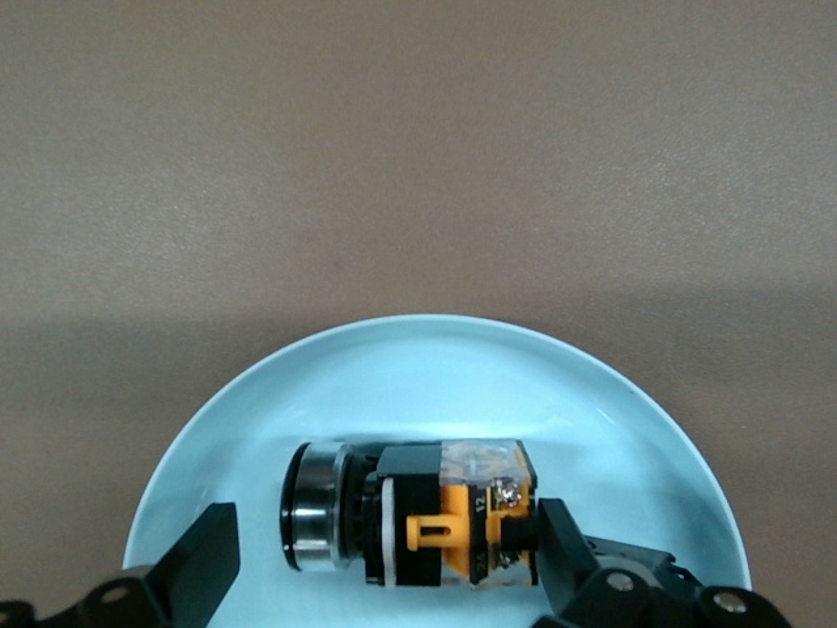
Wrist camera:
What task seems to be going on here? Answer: Picking up or placing an electrical part
How far away from the fingertips is the orange switch at (432, 526)? Round it. Answer: about 4 cm
To aim at the light blue plate at (432, 373), must I shift up or down in what my camera sees? Answer: up
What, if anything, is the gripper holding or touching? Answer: Possibly touching the push-button switch's right end
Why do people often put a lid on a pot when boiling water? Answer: The lid traps heat, so the water boils sooner.
The light blue plate at (432, 373), relative to the gripper: left side or right side? Answer: right
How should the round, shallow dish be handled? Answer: Keep it level and don't knock it
